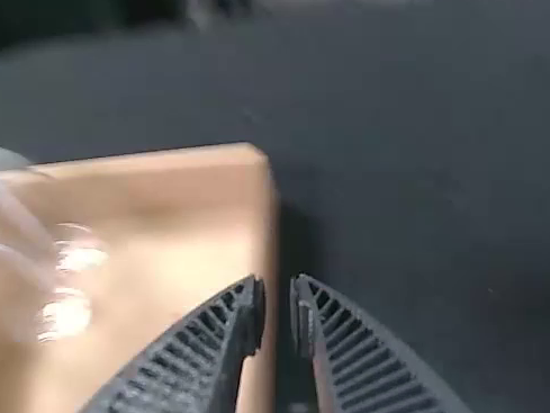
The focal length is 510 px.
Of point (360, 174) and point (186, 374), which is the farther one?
point (360, 174)

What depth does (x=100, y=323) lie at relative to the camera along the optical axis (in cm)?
30.3

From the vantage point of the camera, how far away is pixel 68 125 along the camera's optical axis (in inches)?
15.05

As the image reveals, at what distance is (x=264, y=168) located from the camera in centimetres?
28.2

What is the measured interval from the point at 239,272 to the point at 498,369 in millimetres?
149

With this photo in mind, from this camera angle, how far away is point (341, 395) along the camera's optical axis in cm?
9.1

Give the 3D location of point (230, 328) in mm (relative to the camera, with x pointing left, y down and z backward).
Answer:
(10, 26, -109)

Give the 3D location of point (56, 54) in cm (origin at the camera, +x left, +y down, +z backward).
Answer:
(17.5, -12.2, -42.2)

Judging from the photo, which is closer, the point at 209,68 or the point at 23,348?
the point at 23,348

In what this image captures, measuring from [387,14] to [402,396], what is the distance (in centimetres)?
34.7

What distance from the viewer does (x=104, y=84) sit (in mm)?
397

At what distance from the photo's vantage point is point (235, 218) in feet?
1.050

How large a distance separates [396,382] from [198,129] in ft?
0.954

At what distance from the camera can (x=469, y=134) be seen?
317mm

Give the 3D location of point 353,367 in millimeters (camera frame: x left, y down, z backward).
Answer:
(-15, 30, -96)

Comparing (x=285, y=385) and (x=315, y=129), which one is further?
(x=315, y=129)

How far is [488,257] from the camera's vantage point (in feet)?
0.915

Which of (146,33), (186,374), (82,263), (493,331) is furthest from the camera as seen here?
(146,33)

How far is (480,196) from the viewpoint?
0.973ft

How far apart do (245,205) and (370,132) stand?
0.312 ft

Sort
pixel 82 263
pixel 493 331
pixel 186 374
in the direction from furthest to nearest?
pixel 82 263
pixel 493 331
pixel 186 374

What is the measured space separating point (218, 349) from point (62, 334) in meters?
0.232

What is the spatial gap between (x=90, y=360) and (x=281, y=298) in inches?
4.42
